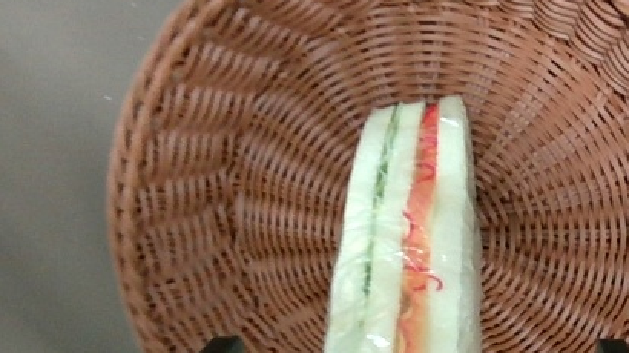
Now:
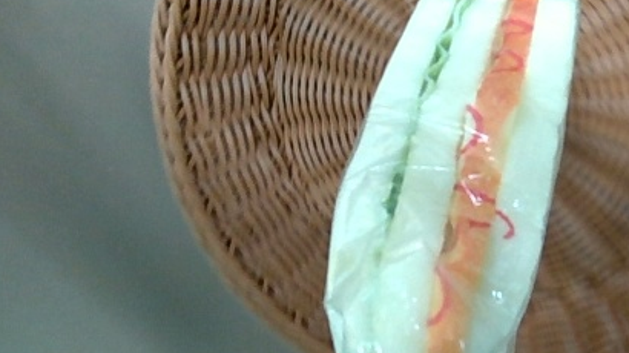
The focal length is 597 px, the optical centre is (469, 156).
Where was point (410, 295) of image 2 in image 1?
moved
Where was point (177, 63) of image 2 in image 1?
[136, 217]
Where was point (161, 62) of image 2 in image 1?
[120, 217]
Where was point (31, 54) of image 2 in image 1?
out of view
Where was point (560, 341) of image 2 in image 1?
out of view
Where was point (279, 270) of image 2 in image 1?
out of view
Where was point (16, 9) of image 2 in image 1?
out of view
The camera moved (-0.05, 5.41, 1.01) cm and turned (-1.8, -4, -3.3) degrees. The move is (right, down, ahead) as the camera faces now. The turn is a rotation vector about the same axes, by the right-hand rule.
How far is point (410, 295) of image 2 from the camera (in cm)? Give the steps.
In image 1: it moved, so can't triangulate
Estimated depth ~ 13.6 cm
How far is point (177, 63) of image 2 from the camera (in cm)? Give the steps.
In image 1: (136, 217)
Lens distortion: small
Corrected for the turn = (136, 217) rotated by (1.8, 4, 3.3) degrees = (187, 179)
Shift in y = 179 - 63 = 116 px
Pixels from centre = 179 - 156 = 23 px
Depth = (focal length * move down - pixels from centre * move ahead) / shift = (597 * 5.41 - 23 * 1.01) / 116 = (3229.77 - 23.23) / 116 = 3206.54 / 116 = 27.6 cm
